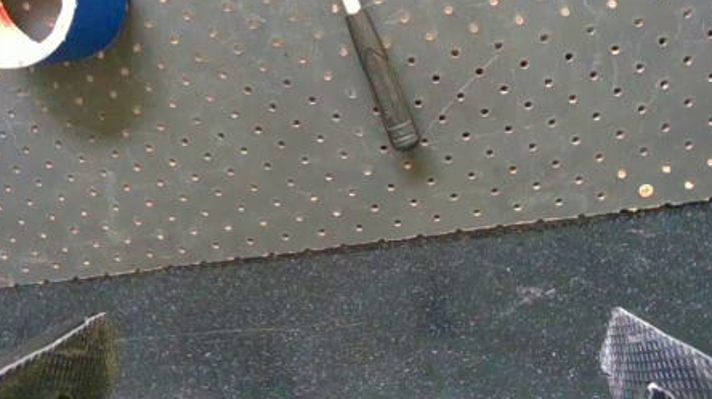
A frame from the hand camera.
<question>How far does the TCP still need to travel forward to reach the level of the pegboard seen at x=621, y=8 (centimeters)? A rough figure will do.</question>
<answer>22 cm in the pointing direction.</answer>
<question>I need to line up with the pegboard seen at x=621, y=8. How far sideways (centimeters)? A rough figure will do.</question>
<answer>Estimate: 14 cm right.</answer>
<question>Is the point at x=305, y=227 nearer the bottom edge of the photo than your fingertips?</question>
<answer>Nope.</answer>
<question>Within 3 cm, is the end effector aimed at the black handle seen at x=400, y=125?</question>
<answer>nope</answer>
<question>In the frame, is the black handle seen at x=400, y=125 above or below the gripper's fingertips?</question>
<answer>The black handle seen at x=400, y=125 appears above the gripper's fingertips in the frame.</answer>
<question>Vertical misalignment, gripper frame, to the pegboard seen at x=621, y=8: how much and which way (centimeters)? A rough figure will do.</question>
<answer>Approximately 1 cm up.</answer>
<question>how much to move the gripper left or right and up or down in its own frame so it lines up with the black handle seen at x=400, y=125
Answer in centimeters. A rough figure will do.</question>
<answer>Move 2 cm right and 6 cm down.</answer>
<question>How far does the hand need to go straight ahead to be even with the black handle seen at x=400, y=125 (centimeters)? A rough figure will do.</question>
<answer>It's 22 cm.</answer>
